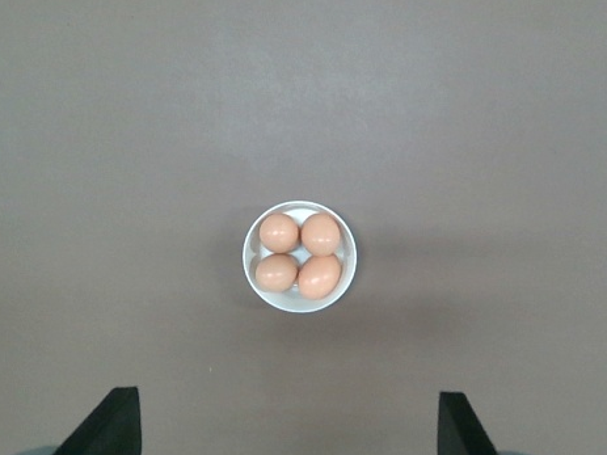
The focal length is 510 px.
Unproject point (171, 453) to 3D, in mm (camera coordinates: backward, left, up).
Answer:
(-627, 161, -274)

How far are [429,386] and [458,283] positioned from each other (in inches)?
5.04

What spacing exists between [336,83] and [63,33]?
0.994ft

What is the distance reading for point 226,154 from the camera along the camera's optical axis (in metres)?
0.569

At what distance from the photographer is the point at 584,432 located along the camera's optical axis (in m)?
0.596

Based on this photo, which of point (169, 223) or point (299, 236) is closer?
point (299, 236)

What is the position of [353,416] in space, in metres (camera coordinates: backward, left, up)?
(-0.608, -0.060, -0.226)

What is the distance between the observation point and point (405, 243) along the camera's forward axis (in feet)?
1.882

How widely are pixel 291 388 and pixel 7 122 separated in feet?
1.457

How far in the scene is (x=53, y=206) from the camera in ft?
1.931

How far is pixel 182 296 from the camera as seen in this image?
597 millimetres

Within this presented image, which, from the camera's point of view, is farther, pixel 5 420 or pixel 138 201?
pixel 5 420

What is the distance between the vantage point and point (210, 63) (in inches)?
21.84

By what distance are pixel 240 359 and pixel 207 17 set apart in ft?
1.274

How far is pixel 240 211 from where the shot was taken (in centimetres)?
57.8

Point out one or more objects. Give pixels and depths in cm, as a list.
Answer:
- bowl (300, 257): 55.5 cm

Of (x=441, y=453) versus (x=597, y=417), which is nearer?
(x=441, y=453)

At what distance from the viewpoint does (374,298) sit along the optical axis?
58.5 cm
